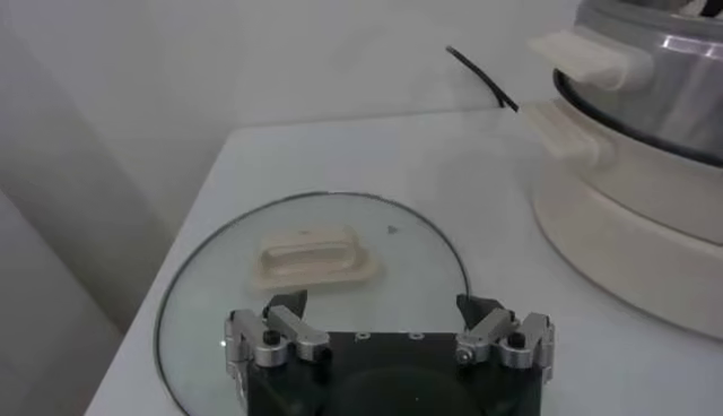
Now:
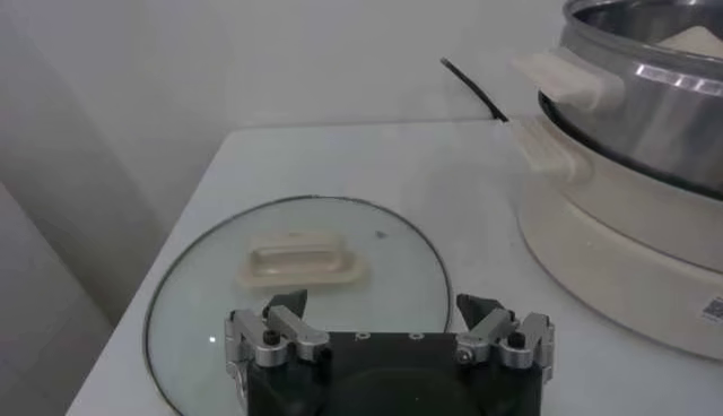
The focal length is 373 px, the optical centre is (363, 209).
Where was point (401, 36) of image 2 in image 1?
[405, 26]
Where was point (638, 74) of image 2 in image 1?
[665, 46]
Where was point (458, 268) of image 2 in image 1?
[474, 261]
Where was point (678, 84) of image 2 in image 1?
[709, 54]
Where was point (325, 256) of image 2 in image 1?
[338, 252]
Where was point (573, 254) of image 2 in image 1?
[595, 243]
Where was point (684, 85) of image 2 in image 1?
[715, 55]
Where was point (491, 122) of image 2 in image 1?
[502, 110]
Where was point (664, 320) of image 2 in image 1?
[697, 308]
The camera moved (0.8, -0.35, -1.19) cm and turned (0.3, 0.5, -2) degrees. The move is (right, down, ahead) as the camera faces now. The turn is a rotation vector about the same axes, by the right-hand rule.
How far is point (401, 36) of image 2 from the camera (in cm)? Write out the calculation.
In image 1: (405, 26)
Lens distortion: small
With the camera's turn undone = (405, 26) rotated by (-0.3, -0.5, 2) degrees = (408, 30)
Parallax in x = 408 - 401 = 7 px, too small to triangulate
Estimated depth ≈ 54.0 cm
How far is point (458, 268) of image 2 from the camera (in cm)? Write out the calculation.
In image 1: (474, 261)
Lens distortion: small
With the camera's turn undone = (474, 261) rotated by (-0.3, -0.5, 2) degrees = (469, 267)
Parallax in x = 469 - 458 = 11 px
Pixels from centre = 469 - 363 = 106 px
Depth = (focal length · move right - pixels from centre · move ahead) / parallax = (373 · 0.8 - 106 · (-1.19)) / 11 = (298.4 - (-126.14)) / 11 = 424.54 / 11 = 38.6 cm
